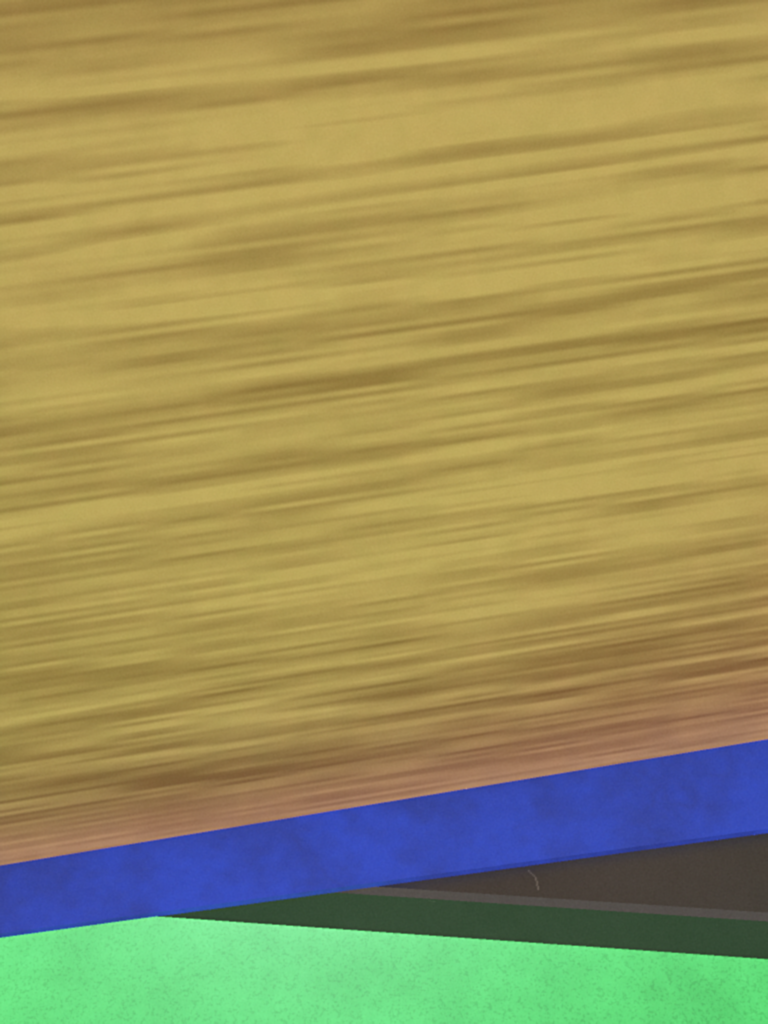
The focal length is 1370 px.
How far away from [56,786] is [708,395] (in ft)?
0.80

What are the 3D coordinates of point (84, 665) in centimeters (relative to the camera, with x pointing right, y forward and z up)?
(-9.1, 41.6, -4.7)

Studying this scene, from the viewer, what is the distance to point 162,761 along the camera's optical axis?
0.45 meters

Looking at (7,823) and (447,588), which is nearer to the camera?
(447,588)

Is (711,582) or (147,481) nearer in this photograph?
(147,481)

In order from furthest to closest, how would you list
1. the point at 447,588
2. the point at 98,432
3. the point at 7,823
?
the point at 7,823 → the point at 447,588 → the point at 98,432

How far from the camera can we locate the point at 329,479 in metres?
0.38

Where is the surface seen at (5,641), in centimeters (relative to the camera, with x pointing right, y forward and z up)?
(-11.2, 40.4, -3.8)

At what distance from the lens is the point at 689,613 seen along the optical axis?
445 millimetres

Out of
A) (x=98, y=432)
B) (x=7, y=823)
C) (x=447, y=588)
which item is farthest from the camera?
(x=7, y=823)

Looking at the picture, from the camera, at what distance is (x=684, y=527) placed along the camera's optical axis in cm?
41.8

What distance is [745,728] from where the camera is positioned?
491 millimetres

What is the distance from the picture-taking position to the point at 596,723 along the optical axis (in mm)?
475

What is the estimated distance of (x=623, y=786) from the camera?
1.593 ft

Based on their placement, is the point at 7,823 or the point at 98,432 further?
the point at 7,823

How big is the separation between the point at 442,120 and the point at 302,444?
98 millimetres

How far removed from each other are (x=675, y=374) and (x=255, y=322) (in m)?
0.12

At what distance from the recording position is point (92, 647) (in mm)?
412

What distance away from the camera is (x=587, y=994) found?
3.757 feet

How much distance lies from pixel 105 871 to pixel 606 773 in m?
0.18

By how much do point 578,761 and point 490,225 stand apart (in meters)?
0.22

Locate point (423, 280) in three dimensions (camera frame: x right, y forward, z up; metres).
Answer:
(0.010, 0.345, 0.058)

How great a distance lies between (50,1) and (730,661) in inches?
11.92
